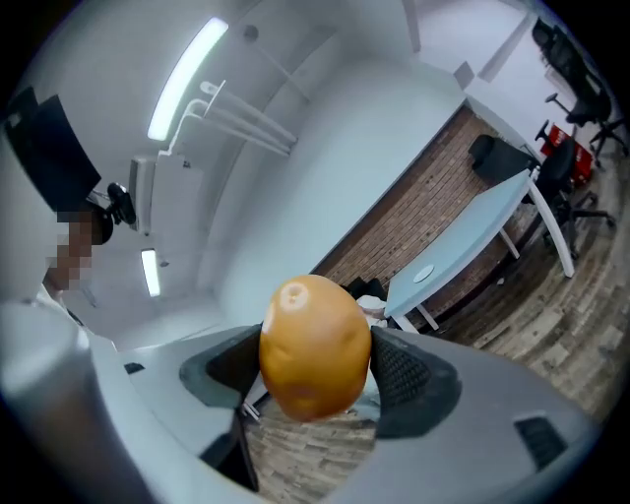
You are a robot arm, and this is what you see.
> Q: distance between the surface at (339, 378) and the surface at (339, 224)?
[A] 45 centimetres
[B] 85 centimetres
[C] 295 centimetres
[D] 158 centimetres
[D]
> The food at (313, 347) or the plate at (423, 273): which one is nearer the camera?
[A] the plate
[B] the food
[B]
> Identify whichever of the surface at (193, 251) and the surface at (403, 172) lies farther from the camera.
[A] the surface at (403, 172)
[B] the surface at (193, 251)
[B]
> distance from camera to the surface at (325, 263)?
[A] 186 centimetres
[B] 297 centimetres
[A]
